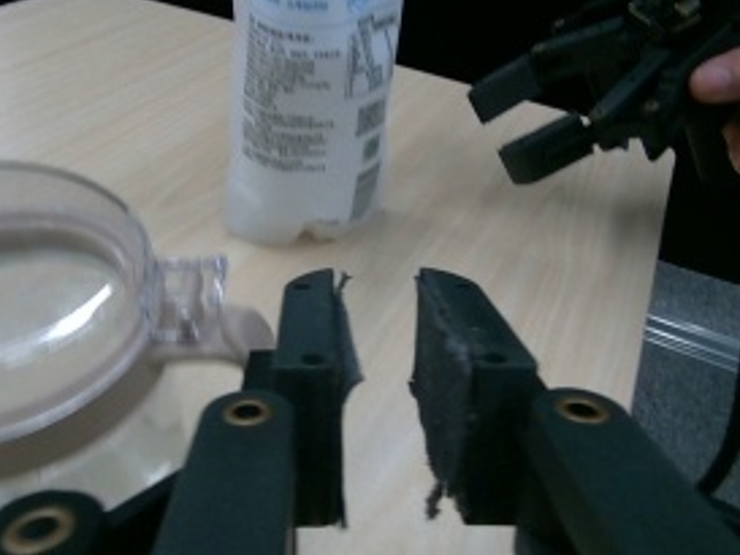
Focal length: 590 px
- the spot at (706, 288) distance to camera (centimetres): 124
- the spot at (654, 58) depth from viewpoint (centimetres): 27
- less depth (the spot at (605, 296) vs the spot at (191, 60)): spot at (605, 296)
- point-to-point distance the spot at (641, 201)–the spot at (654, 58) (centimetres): 12
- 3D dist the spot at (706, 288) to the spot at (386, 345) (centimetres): 119
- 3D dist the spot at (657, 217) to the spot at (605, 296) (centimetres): 9
